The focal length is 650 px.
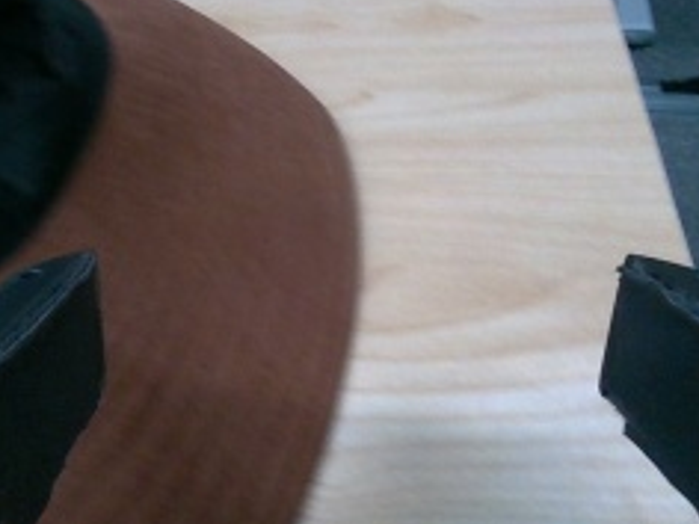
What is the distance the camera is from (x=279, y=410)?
0.579ft

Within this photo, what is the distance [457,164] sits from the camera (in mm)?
246

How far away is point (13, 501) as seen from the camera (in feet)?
0.22

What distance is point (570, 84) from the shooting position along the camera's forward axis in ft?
0.90

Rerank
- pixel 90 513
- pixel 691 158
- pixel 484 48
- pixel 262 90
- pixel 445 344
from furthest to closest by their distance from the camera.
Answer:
pixel 691 158 > pixel 484 48 > pixel 262 90 > pixel 445 344 > pixel 90 513

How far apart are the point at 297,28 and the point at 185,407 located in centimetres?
21.8

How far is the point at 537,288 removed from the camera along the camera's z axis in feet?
0.67

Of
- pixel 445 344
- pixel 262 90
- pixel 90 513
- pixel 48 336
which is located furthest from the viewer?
pixel 262 90

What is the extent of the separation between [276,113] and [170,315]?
0.10 metres

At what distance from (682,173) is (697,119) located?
0.15 m

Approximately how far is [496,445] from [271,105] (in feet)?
0.48

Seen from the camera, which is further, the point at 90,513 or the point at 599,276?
the point at 599,276

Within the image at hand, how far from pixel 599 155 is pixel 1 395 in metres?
0.23

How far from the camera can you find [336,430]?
0.17 meters

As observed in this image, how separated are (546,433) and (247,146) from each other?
133mm

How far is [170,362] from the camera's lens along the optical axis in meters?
0.18

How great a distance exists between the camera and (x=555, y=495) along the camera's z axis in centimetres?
16.2

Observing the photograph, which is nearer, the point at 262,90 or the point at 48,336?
the point at 48,336

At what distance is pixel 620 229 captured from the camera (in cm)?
21.9

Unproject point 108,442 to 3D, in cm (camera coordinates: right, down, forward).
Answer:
(-6.2, 4.7, 16.1)

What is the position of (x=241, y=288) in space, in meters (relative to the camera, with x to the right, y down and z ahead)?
(-0.034, 0.008, 0.197)

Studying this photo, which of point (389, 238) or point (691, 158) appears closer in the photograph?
point (389, 238)

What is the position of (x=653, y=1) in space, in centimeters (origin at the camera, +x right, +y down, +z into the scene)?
(66.7, -57.7, 148.3)
